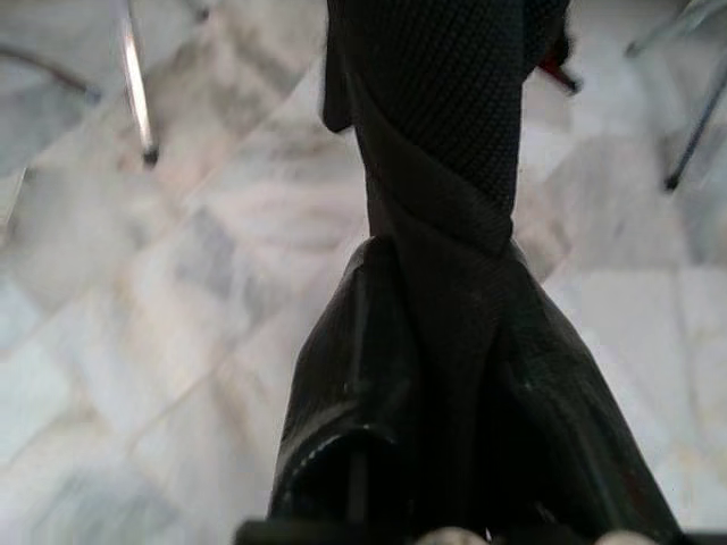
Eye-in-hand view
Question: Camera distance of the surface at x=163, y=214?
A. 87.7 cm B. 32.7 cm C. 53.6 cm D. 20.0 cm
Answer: A

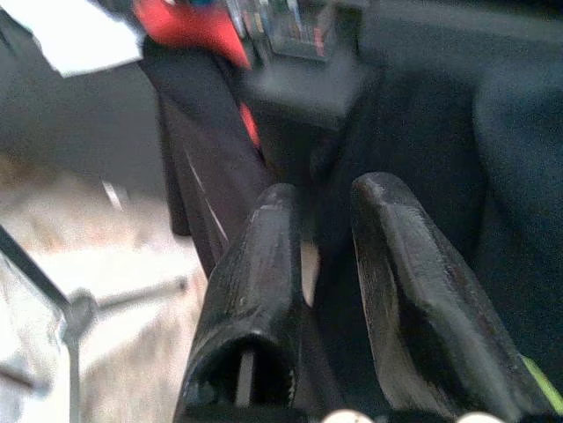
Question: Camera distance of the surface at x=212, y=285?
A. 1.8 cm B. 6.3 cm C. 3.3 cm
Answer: B

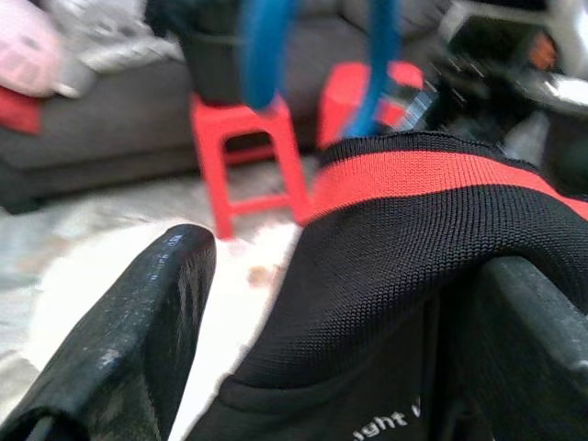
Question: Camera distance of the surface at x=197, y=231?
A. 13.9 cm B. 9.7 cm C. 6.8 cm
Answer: B

